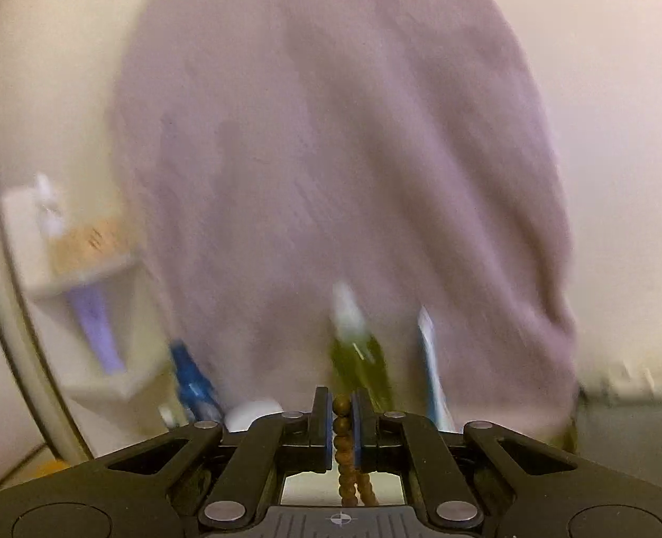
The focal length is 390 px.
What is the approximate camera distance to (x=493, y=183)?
1.017 feet

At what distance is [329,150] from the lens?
343 mm

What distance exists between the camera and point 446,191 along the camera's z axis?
322 mm

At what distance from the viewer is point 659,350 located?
1.139 ft

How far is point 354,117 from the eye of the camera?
12.92 inches

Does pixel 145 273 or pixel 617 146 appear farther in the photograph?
pixel 145 273

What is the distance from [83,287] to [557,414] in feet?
1.792

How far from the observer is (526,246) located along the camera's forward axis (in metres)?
0.317

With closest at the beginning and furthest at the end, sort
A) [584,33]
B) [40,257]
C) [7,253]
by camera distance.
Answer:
[584,33] < [40,257] < [7,253]

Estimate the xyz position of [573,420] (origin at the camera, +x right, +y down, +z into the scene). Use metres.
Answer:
(0.263, 0.159, 0.348)

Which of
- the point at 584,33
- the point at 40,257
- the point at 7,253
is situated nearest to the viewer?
the point at 584,33

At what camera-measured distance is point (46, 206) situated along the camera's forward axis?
0.402 m

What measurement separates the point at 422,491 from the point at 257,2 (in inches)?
16.08

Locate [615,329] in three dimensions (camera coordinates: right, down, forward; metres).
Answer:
(0.318, 0.061, 0.356)

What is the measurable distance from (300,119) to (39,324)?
391mm

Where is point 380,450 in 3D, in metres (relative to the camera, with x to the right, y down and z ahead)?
(0.011, 0.042, 0.084)

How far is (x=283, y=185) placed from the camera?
0.361m

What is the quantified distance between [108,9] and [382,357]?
554 mm

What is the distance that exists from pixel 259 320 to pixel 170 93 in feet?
0.854

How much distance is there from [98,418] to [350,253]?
0.405 metres

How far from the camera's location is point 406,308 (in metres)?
0.362

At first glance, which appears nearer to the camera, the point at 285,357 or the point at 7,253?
the point at 285,357
